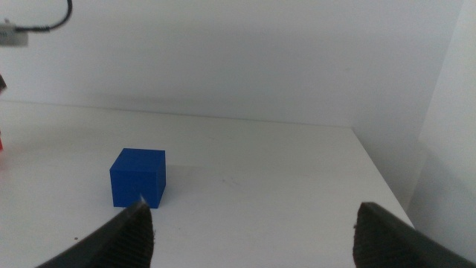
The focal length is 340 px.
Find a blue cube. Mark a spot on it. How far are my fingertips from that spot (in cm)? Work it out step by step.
Where the fingertips would meet: at (253, 226), depth ≈ 11.9 cm
Blue cube: at (137, 168), depth ≈ 37.2 cm
Forward = object depth - fingertip depth = 37.2 - 11.9 = 25.3 cm
Right of the fingertips ≈ -11.3 cm
Down from the fingertips ≈ 0.4 cm
Straight-line distance = √(forward² + right² + down²) = √(25.3² + (-11.3)² + 0.4²) = 27.7 cm
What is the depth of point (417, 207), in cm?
65.2
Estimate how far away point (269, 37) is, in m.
0.589
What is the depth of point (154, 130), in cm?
58.5
